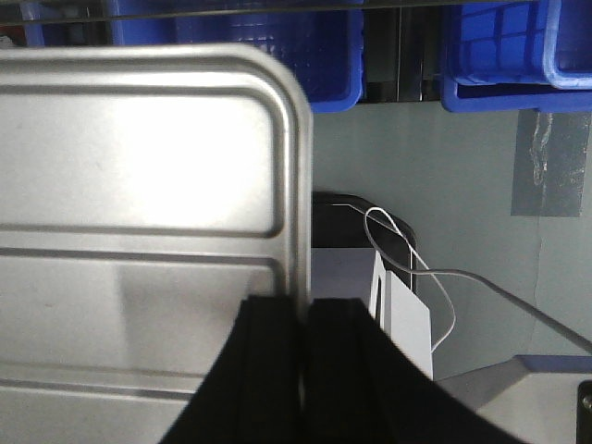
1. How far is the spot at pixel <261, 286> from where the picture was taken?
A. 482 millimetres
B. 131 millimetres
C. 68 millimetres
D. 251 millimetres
B
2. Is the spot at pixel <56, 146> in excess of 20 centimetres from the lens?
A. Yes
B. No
B
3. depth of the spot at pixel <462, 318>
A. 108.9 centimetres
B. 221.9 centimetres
A
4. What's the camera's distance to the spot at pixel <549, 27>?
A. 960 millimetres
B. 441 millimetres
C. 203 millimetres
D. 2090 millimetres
B
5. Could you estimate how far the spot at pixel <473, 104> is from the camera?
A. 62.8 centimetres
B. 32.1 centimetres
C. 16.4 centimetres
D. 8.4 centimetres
A
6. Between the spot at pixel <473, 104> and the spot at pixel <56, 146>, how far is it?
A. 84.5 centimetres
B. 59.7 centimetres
B
